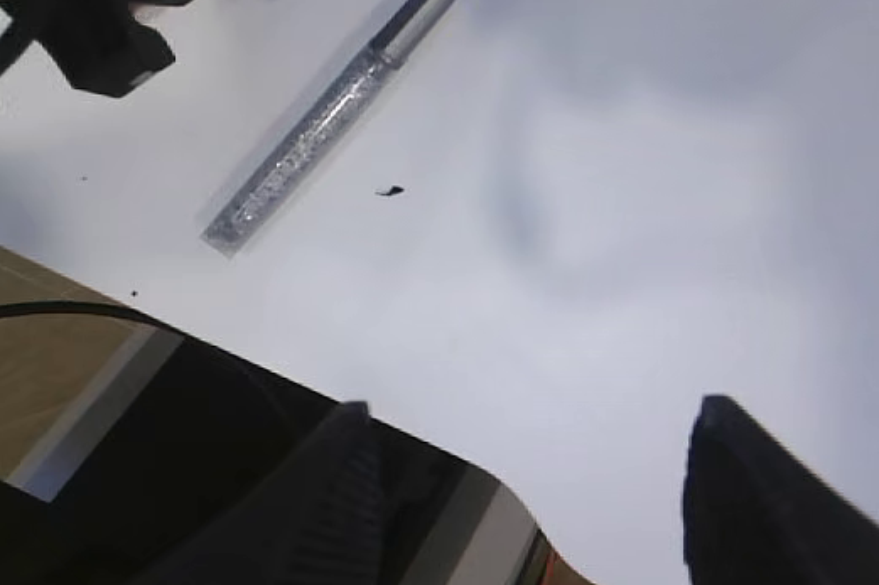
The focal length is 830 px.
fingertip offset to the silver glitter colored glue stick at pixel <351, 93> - 6 centimetres left, 0 centimetres up and 19 centimetres forward
